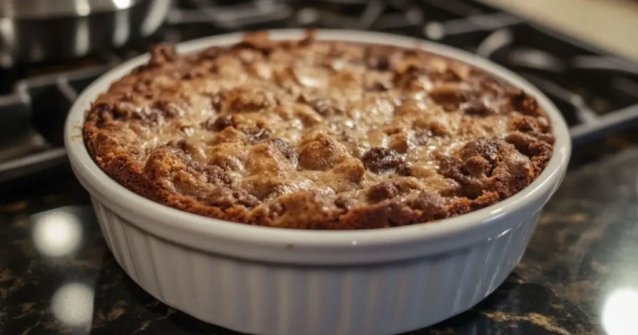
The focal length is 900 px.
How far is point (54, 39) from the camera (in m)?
0.479
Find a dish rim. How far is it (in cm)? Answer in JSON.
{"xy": [317, 239], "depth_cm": 32.8}
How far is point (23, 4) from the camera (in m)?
0.468
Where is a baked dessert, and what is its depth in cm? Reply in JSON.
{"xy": [316, 134], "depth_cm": 39.5}
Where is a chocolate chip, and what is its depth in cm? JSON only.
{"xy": [381, 160], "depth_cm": 38.4}
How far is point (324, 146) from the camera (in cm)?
38.2
